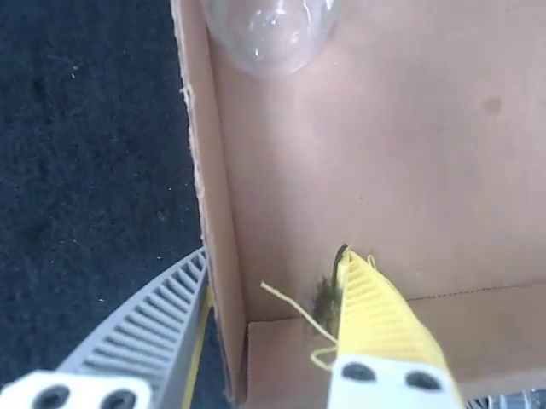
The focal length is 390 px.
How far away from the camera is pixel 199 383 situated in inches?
5.78

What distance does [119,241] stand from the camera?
0.478 feet

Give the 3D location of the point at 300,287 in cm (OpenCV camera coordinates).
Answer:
(1.4, 3.3, 14.3)

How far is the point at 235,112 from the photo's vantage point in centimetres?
14.1

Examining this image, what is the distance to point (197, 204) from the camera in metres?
0.146

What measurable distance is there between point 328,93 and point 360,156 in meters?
0.027

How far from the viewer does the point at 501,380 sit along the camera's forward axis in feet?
0.363

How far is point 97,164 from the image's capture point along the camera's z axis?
145mm

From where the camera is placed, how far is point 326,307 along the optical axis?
0.143 meters

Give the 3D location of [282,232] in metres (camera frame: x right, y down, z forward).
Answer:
(0.007, 0.012, 0.142)

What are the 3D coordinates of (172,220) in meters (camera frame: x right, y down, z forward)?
(-0.034, 0.008, 0.146)

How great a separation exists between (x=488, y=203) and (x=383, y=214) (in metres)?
0.041

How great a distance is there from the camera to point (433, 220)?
5.73 inches

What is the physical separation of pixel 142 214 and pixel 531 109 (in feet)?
0.500

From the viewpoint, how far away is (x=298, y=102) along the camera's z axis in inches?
5.73

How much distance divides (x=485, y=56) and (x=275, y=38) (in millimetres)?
79

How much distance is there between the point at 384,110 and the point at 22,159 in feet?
0.448

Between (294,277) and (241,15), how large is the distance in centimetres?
9.9
